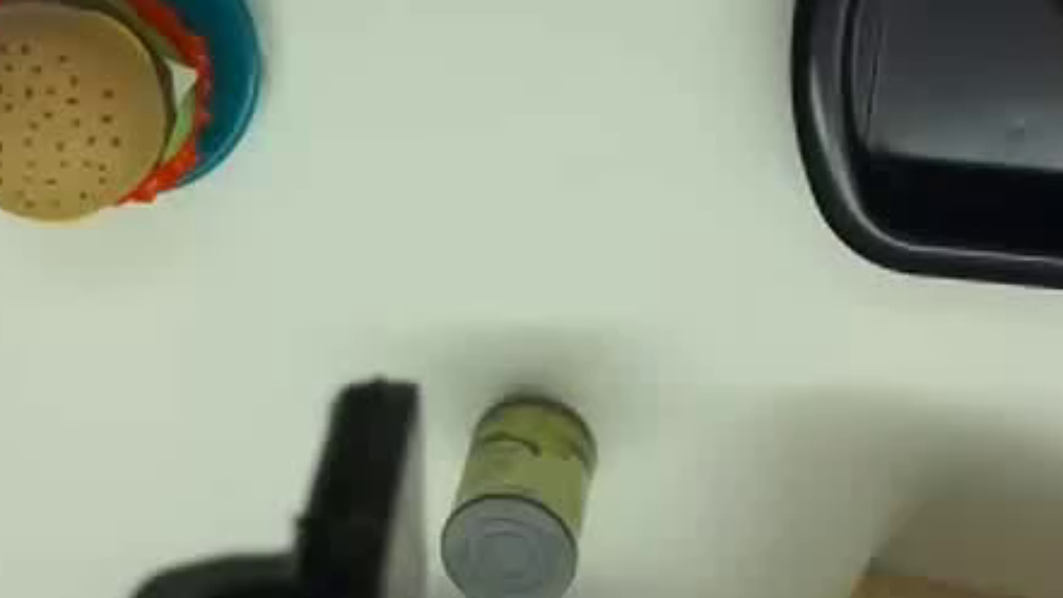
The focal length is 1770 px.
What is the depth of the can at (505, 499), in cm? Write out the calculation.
Actual size ~ 4.0 cm
Edge pixels: (459, 491), (585, 514)
Apparent size = sqrt((585 - 459)**2 + (514 - 491)**2) = 128 px
Depth = focal length * actual size / apparent size = 1770 * 4.0 / 128 = 55.3 cm
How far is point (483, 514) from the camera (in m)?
0.55
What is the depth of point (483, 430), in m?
0.60
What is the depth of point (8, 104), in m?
0.51
